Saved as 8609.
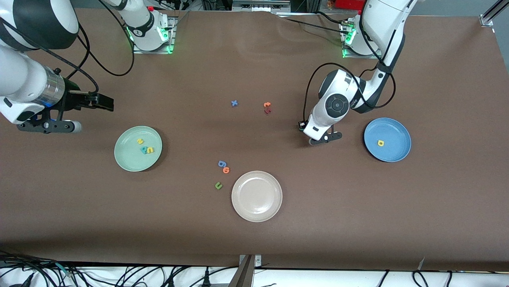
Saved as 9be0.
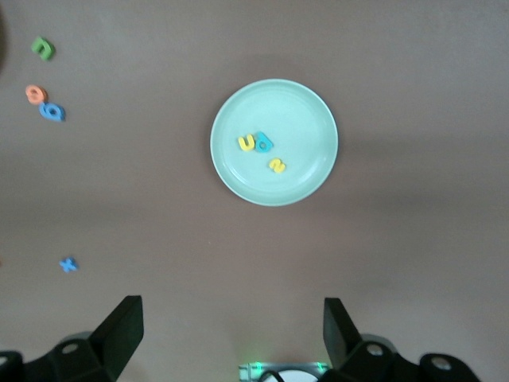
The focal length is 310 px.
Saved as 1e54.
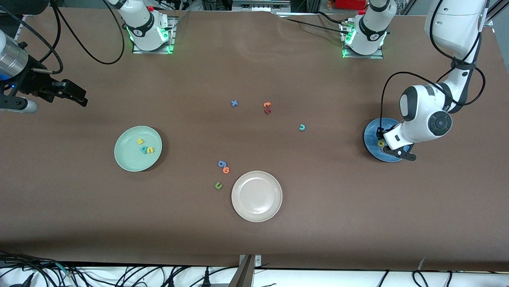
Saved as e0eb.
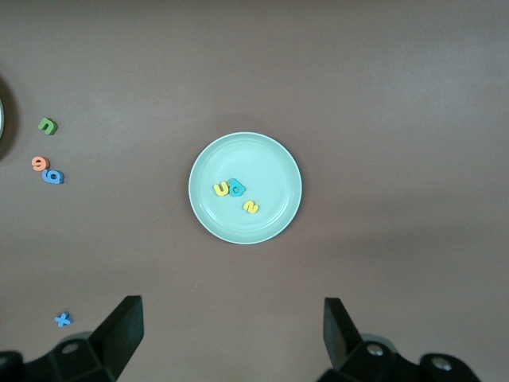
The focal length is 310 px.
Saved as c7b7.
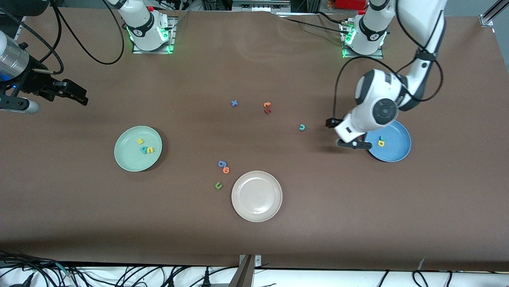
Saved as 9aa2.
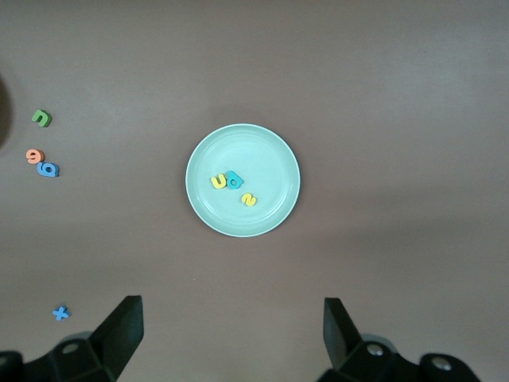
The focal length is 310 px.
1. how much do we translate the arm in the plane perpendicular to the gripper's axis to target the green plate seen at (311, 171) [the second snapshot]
4 inches right, 2 inches up
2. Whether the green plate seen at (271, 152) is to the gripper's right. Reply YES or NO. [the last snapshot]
YES
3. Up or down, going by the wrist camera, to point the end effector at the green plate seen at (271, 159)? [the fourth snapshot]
up
